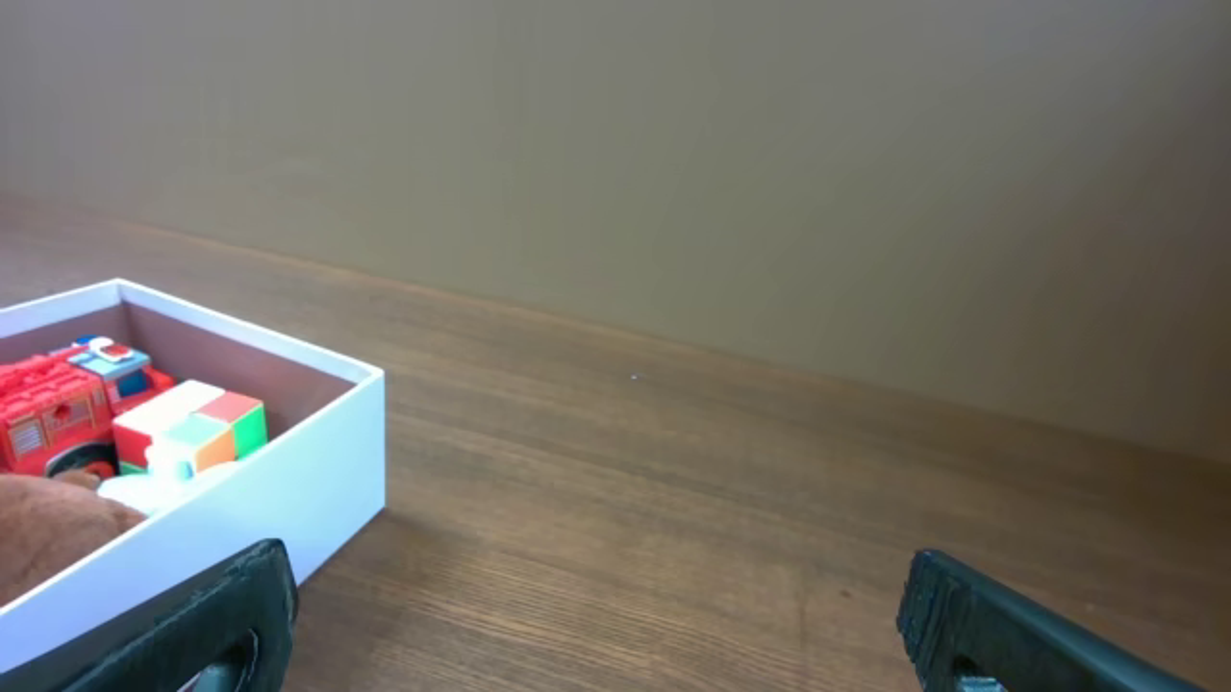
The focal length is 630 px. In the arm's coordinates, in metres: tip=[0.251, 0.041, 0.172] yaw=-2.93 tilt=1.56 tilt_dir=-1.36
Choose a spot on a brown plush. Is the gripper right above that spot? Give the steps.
Brown plush: pixel (58, 519)
Spot straight below the gripper: below the picture
Offset right in the picture: about -0.183 m
Offset up in the picture: about 0.103 m
Picture right, in the arm's axes = (cos(yaw), sin(yaw)) = (cos(-2.93), sin(-2.93)) = (-0.978, -0.210)
Picture up, in the arm's axes = (-sin(yaw), cos(yaw)) = (0.210, -0.978)
Move = offset right * picture right + offset up * picture up = -0.183 * (-0.978, -0.210) + 0.103 * (0.210, -0.978) = (0.201, -0.062) m
Goal = tip + move = (0.251, 0.041) + (0.201, -0.062) = (0.452, -0.021) m
Length of the move = sqrt(0.201^2 + (-0.062)^2) = 0.210 m
Lined up (within 0.02 m)? 0.210 >= 0.02, so no
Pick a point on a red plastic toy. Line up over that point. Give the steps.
Red plastic toy: pixel (70, 387)
Spot straight below the gripper: below the picture
Offset right in the picture: about -0.248 m
Offset up in the picture: about 0.191 m
Picture right, in the arm's axes = (cos(yaw), sin(yaw)) = (cos(-2.93), sin(-2.93)) = (-0.978, -0.210)
Picture up, in the arm's axes = (-sin(yaw), cos(yaw)) = (0.210, -0.978)
Move = offset right * picture right + offset up * picture up = -0.248 * (-0.978, -0.210) + 0.191 * (0.210, -0.978) = (0.283, -0.135) m
Goal = tip + move = (0.251, 0.041) + (0.283, -0.135) = (0.534, -0.094) m
Length of the move = sqrt(0.283^2 + (-0.135)^2) = 0.314 m
Lined up to begin with (within 0.02 m)? 0.314 >= 0.02, so no
